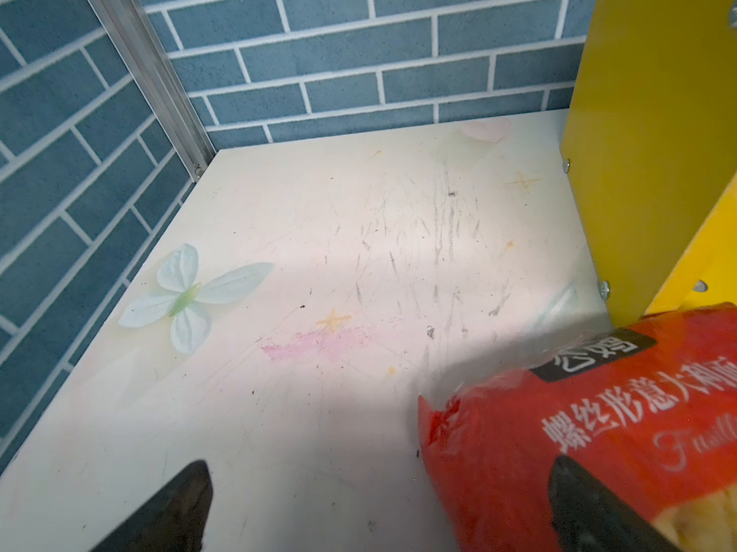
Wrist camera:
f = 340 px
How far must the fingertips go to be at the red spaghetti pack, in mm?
108 millimeters.
